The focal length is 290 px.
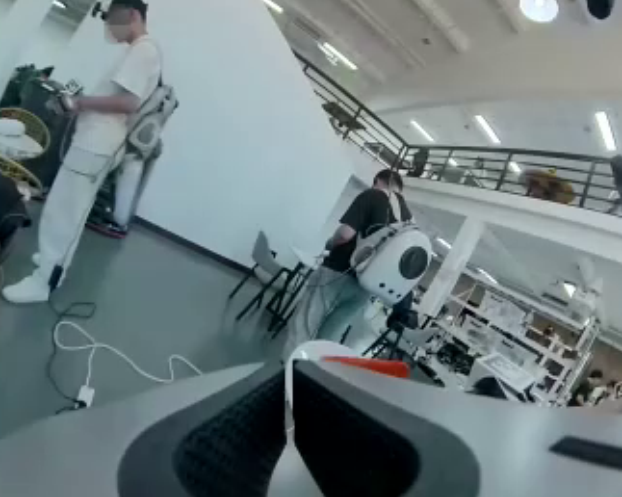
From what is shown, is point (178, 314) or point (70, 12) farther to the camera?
point (70, 12)

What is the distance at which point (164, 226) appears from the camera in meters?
3.147

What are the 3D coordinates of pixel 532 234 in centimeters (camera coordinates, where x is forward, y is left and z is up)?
(368.8, -317.3, 15.4)

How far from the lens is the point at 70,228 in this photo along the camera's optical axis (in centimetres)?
117.9

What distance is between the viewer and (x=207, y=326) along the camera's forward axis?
211.8 centimetres

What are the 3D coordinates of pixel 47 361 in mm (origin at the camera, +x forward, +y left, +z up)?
(947, 1132, -525)

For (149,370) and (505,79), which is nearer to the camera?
(149,370)

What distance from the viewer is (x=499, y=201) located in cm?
409.3

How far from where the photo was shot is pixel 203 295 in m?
2.537

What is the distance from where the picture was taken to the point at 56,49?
9.246ft

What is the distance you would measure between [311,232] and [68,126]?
10.257ft

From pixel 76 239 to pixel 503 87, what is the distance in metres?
6.279

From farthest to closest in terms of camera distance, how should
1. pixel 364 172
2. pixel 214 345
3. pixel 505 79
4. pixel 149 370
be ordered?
pixel 364 172 > pixel 505 79 > pixel 214 345 > pixel 149 370

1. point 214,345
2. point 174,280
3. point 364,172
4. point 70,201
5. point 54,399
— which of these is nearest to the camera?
point 54,399

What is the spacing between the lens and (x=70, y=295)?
1400 millimetres

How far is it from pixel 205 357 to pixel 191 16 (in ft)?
11.737

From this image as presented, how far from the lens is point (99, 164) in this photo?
45.42 inches

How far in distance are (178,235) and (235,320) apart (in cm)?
144.7

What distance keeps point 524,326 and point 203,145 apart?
15.509 feet

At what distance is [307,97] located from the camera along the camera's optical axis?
11.374 ft

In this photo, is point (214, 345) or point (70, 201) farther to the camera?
point (214, 345)

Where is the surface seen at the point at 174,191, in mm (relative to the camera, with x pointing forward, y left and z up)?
(3090, 1578, 648)

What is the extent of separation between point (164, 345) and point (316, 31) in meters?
6.998
